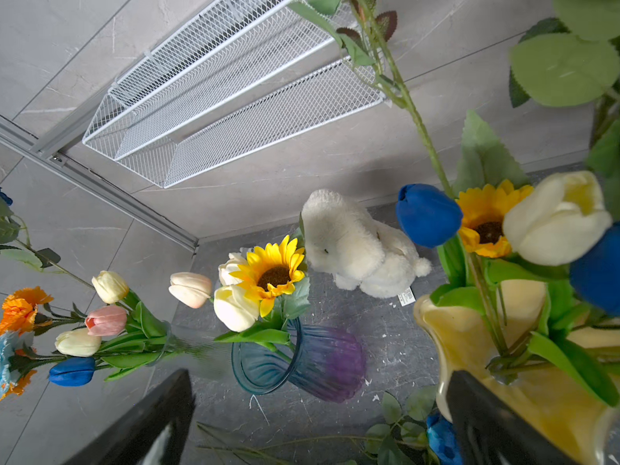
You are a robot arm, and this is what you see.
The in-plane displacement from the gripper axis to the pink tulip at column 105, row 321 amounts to 274 millimeters to the left and 150 millimeters down.
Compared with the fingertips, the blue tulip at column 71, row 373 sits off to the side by 310 millimeters to the left.
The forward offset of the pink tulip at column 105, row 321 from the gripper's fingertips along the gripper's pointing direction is 179 millimeters.
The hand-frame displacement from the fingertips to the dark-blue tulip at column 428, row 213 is 61 millimeters to the right, 26 millimeters up and 83 millimeters forward.
